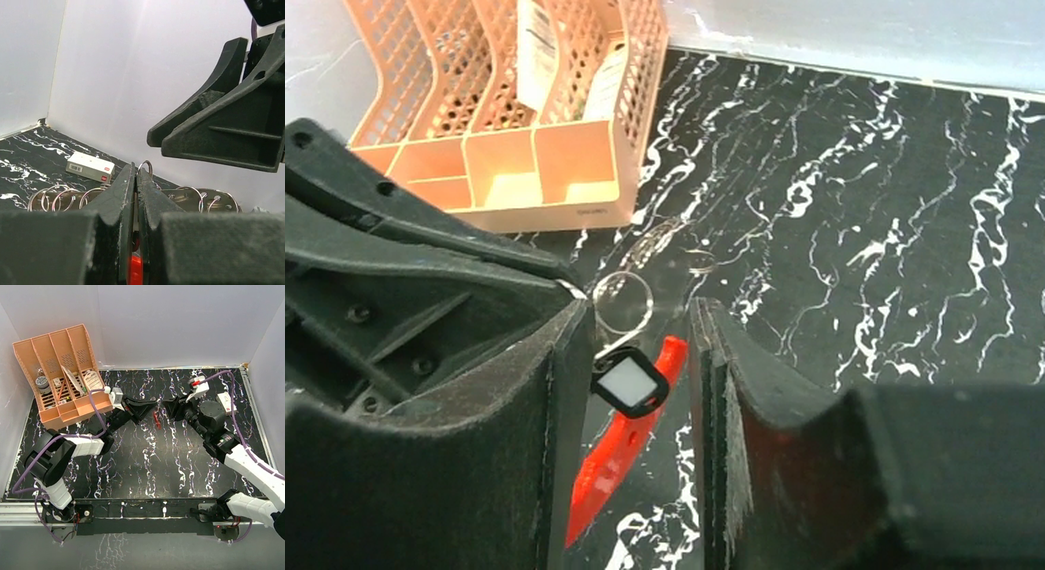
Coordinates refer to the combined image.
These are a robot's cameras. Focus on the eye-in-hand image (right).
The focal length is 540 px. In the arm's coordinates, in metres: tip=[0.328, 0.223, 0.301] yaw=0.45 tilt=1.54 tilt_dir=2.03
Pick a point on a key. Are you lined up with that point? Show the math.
Key: pixel (630, 382)
Spot straight below the gripper: (766, 515)
Gap right in the image ≈ -0.017 m
Gap up in the image ≈ -0.002 m
Image right, in the arm's axes = (cos(yaw), sin(yaw)) = (cos(0.45), sin(0.45)) = (0.900, 0.435)
Image up, in the arm's axes = (-sin(yaw), cos(yaw)) = (-0.435, 0.900)
Move = gap right × image right + gap up × image up = -0.017 × (0.900, 0.435) + (-0.002) × (-0.435, 0.900) = (-0.014, -0.009) m
New position = tip + move = (0.328, 0.223) + (-0.014, -0.009) = (0.314, 0.214) m
Distance to move = √((-0.014)² + (-0.009)²) = 0.017 m
Lined up (within 0.02 m)? 0.017 < 0.02, so yes
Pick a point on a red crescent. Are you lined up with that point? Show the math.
Red crescent: pixel (621, 454)
Spot straight below the gripper: (766, 515)
Gap right in the image ≈ -0.034 m
Gap up in the image ≈ -0.013 m (measured parallel to the ground, though from here the point appears above the landing spot)
Image right, in the arm's axes = (cos(yaw), sin(yaw)) = (cos(0.45), sin(0.45)) = (0.900, 0.435)
Image up, in the arm's axes = (-sin(yaw), cos(yaw)) = (-0.435, 0.900)
Move = gap right × image right + gap up × image up = -0.034 × (0.900, 0.435) + (-0.013) × (-0.435, 0.900) = (-0.025, -0.026) m
New position = tip + move = (0.328, 0.223) + (-0.025, -0.026) = (0.303, 0.197) m
Distance to move = √((-0.025)² + (-0.026)²) = 0.036 m
Lined up (within 0.02 m)? 0.036 ≥ 0.02, so no
